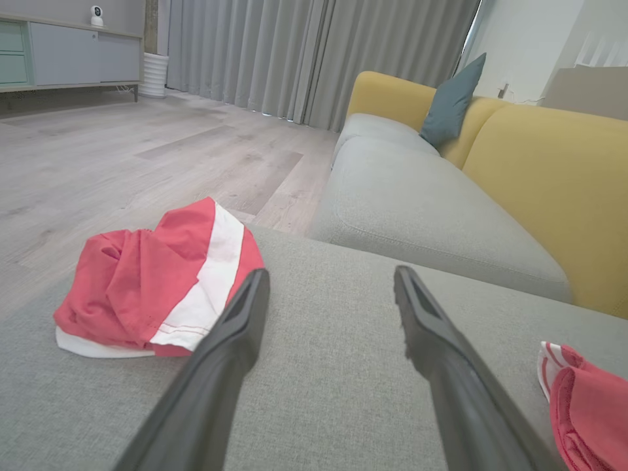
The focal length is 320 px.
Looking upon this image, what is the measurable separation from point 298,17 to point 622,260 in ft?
11.666

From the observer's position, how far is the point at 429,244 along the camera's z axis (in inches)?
24.68

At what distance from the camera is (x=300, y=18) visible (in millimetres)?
3248

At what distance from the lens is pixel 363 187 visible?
797 millimetres

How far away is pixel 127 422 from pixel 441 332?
21.5cm

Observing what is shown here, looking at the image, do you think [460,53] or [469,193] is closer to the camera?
[469,193]

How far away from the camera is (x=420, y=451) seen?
8.17 inches

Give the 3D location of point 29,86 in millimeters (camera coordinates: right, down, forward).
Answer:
(-1555, -818, 1774)

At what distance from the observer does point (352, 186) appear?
814 mm

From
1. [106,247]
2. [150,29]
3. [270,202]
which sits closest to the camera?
[106,247]

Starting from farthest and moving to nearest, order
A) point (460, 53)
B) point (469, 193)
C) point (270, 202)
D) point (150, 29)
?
point (460, 53)
point (150, 29)
point (270, 202)
point (469, 193)

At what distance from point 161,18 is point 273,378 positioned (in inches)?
149.22

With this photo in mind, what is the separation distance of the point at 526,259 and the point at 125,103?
2.915m

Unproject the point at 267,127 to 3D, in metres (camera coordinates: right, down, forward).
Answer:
(-0.418, -0.971, 2.950)

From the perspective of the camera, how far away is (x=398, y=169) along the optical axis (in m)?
1.008

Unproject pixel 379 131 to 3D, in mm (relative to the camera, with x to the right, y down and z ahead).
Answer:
(368, -582, 1792)

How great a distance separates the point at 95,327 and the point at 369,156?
0.989m

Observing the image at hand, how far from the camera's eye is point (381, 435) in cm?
21.4

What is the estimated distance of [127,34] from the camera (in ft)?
7.759

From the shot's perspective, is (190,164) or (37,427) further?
(190,164)

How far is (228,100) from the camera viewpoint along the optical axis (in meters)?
3.665

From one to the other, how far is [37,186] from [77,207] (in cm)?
21.6

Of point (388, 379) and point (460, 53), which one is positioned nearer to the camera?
point (388, 379)
